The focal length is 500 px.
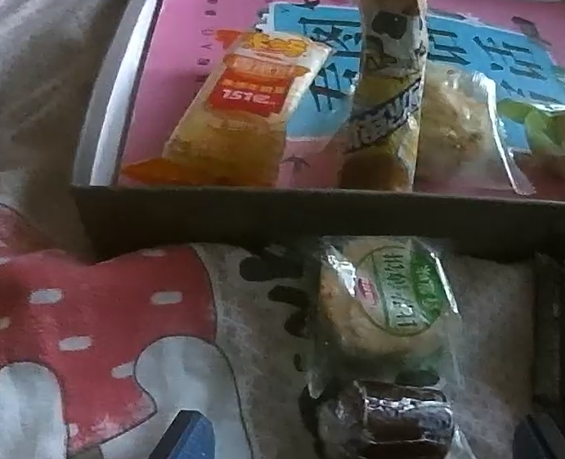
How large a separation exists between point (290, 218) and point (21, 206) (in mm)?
90

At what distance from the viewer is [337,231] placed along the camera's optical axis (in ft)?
0.48

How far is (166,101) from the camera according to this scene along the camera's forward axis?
20.0 centimetres

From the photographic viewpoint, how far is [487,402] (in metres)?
0.14

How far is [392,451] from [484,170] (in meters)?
0.10

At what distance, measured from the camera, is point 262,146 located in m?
0.16

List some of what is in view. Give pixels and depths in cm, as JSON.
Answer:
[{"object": "dark shallow box", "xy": [296, 216], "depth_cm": 14.2}, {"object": "small dark wrapped sweet", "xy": [383, 422], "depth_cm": 11.5}, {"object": "tall yellow bar", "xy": [392, 37], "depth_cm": 12.9}, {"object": "round green-labelled cake", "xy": [383, 303], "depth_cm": 13.0}, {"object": "orange pack", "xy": [248, 110], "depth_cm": 16.3}]

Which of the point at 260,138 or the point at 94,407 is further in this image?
the point at 260,138

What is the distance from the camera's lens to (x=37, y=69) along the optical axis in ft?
0.67

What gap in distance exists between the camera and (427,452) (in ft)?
0.38

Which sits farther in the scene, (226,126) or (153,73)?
(153,73)

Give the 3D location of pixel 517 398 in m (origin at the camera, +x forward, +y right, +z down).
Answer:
(0.139, 0.073, 0.053)

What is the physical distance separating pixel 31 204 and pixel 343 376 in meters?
0.12

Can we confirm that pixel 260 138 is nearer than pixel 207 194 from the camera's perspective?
No

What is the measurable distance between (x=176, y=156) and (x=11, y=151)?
80 mm

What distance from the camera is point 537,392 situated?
0.14m

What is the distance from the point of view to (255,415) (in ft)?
0.42

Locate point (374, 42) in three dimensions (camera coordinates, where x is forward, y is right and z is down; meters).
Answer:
(0.130, 0.024, -0.052)
